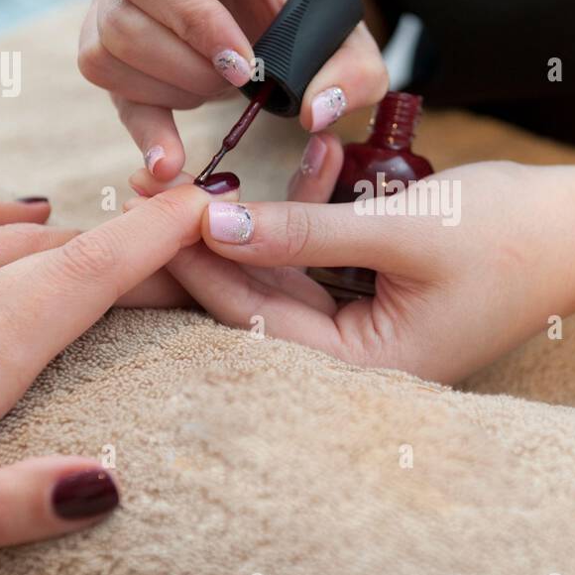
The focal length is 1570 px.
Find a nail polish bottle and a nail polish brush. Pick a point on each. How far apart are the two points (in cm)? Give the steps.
Nail polish bottle: pixel (374, 180), depth ≈ 39.1 cm
Nail polish brush: pixel (294, 51), depth ≈ 37.9 cm
Gap in the image plane ≈ 3.6 cm
Depth gap = 39.1 − 37.9 = 1.2 cm
Total distance = √(gap in the image plane² + depth gap²) = √(3.6² + 1.2²) = 3.8 cm
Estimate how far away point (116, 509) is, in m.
0.322
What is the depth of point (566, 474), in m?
0.329
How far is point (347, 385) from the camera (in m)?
0.339
